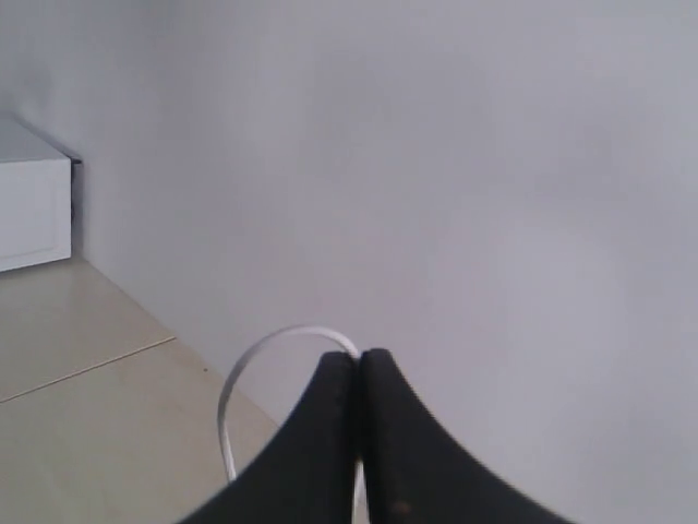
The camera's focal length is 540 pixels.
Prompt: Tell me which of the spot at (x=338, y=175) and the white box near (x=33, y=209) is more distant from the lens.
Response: the white box near (x=33, y=209)

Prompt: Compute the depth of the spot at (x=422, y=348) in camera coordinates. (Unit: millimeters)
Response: ~645 mm

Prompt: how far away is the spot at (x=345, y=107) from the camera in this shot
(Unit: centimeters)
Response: ~64.9 cm

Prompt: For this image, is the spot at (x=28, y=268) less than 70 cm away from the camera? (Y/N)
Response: N

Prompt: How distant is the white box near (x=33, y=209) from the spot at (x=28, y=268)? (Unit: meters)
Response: ~0.135 m

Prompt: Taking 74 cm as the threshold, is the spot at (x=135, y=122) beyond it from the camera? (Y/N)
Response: Y

